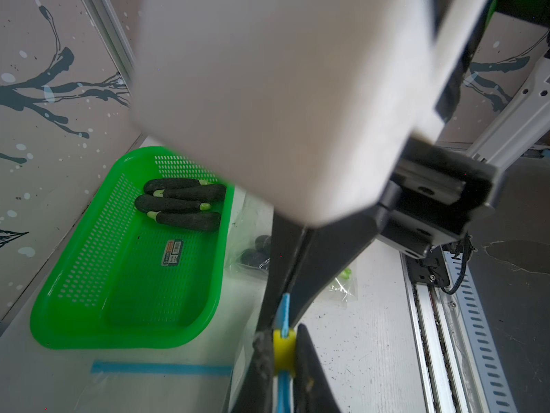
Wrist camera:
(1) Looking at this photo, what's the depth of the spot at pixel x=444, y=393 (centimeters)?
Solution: 34.9 cm
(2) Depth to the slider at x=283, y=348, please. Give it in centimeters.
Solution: 8.3 cm
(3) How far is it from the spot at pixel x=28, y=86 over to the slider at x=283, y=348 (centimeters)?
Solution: 65.7 cm
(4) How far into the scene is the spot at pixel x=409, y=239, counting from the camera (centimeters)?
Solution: 11.8 cm
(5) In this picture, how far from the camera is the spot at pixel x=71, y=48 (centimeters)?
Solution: 51.9 cm
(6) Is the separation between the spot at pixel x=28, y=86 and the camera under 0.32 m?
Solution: no
